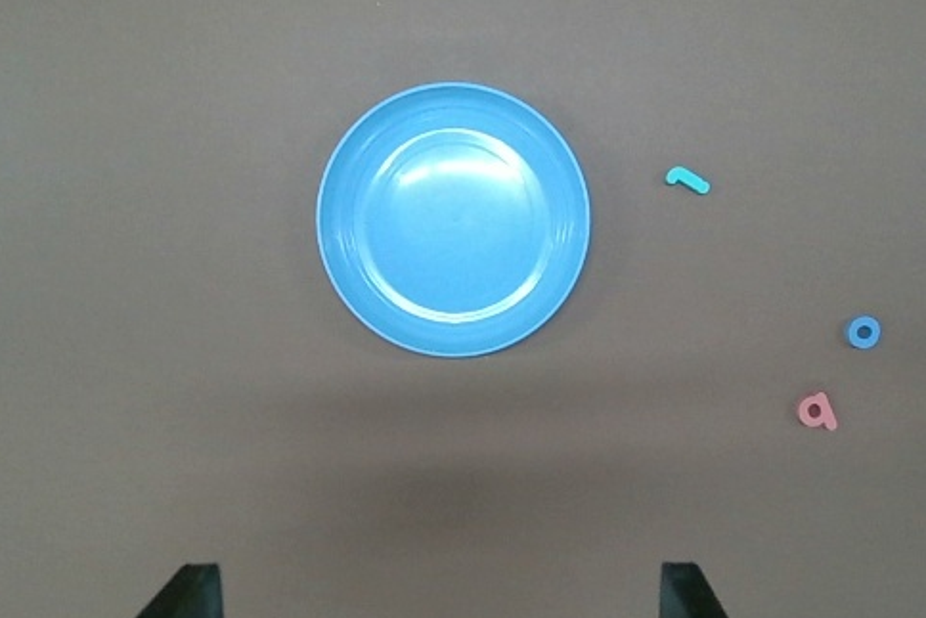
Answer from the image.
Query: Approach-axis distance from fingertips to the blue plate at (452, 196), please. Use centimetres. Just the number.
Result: 39.7
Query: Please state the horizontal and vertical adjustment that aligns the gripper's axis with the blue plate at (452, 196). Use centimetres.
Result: 1.8 to the left and 10.4 up
